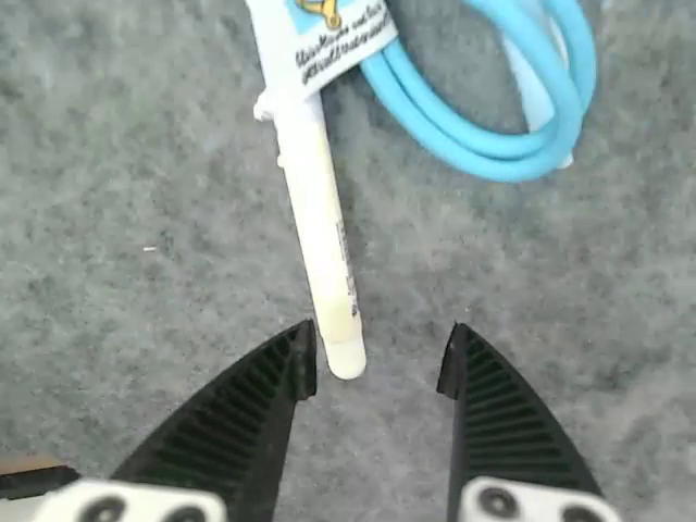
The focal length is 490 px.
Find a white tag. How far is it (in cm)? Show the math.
Pixel: (339, 32)
Opposite edges: (291, 48), (382, 47)
Apparent span = √((382 − 291)² + (48 − 47)²) = 91 px
Physical span ≈ 2.1 cm
Depth = focal length × physical span ÷ apparent span = 490 × 2.1 ÷ 91 = 11.3 cm
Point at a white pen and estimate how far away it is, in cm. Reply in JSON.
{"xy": [306, 160], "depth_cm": 12.2}
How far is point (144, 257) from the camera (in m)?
0.14
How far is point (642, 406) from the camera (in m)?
0.17
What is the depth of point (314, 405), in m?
0.16
